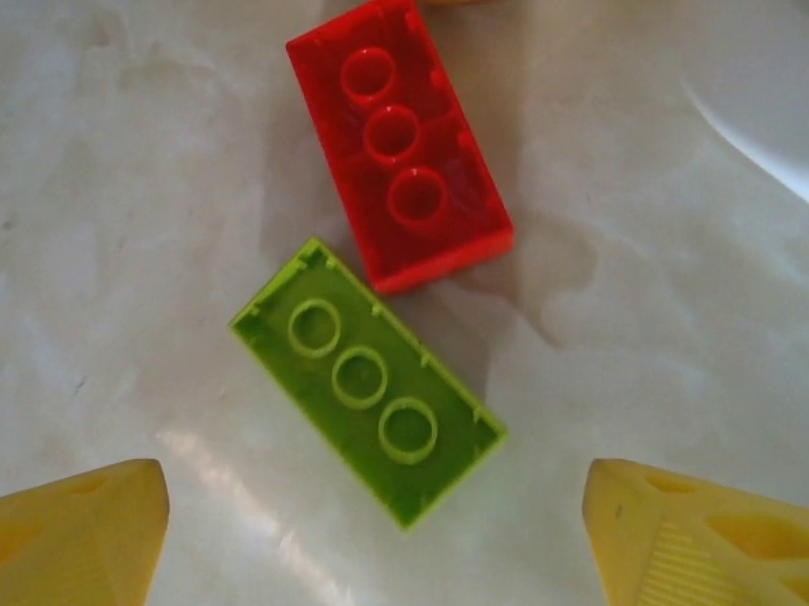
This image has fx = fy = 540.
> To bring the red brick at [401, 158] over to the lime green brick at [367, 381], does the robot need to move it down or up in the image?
Down
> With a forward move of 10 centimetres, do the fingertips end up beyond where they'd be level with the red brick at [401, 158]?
Yes
